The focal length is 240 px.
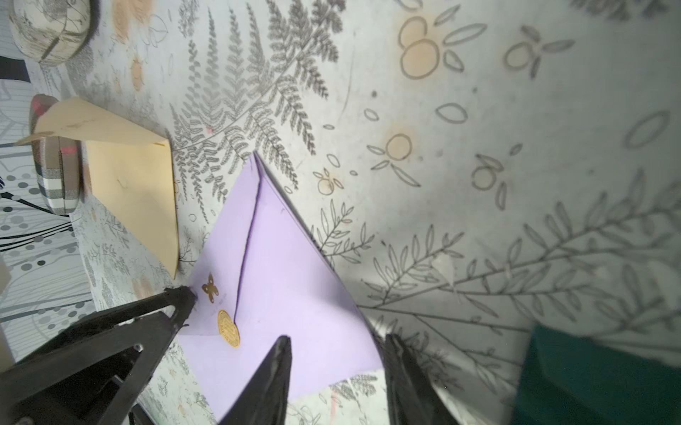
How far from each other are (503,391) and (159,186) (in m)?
0.238

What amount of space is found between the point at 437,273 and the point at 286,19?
106mm

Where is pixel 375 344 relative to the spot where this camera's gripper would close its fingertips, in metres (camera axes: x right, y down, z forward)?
(0.015, 0.001, 0.005)

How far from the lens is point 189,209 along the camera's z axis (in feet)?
0.562

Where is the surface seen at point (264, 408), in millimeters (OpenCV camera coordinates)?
(-19, 48, 63)

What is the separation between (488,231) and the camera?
2.73 inches

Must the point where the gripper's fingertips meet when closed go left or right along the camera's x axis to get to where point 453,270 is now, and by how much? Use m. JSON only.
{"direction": "right", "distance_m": 0.037}

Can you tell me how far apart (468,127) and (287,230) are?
8.4 centimetres

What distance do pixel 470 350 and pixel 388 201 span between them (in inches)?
2.10

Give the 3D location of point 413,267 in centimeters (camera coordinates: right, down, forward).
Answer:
(2.7, 1.8, 8.5)

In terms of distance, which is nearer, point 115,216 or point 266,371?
point 266,371

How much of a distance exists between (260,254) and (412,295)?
0.274ft

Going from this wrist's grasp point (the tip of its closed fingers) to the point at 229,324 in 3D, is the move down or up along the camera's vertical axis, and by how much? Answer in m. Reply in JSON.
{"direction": "down", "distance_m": 0.024}

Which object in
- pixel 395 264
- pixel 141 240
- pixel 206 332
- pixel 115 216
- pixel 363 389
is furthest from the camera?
pixel 115 216

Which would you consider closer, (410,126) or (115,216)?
(410,126)

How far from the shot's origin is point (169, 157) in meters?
0.171

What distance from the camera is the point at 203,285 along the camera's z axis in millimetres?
180

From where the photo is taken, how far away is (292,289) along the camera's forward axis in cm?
12.3

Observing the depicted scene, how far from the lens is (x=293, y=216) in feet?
0.370

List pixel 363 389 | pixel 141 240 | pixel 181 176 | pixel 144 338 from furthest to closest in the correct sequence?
pixel 141 240, pixel 181 176, pixel 144 338, pixel 363 389

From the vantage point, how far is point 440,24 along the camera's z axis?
66mm

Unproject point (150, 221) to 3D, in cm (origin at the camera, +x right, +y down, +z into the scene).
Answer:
(-17.0, 0.8, 21.7)

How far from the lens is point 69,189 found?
32.1cm

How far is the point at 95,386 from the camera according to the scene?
0.147m

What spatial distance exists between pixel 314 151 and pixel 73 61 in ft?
1.105

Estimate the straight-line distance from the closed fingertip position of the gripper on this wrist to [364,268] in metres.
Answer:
0.031

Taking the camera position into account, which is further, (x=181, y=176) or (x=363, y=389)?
(x=181, y=176)
